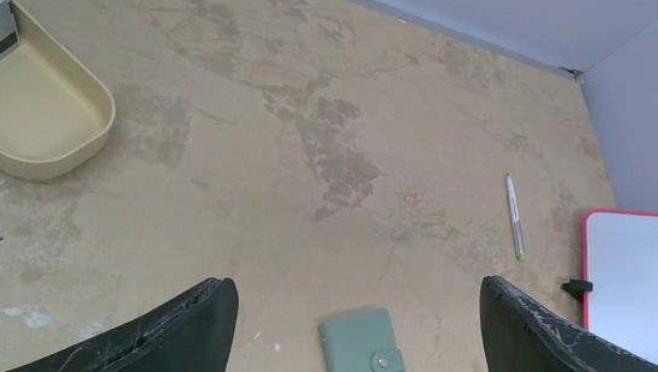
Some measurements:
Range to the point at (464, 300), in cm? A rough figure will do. 60 cm.
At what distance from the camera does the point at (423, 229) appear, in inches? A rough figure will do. 24 in.
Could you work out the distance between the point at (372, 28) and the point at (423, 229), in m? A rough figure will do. 0.30 m.
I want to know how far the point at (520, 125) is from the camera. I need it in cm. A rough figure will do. 80 cm.
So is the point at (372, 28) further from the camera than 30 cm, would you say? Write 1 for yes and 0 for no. 1
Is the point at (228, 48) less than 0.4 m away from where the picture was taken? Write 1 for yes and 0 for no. 0
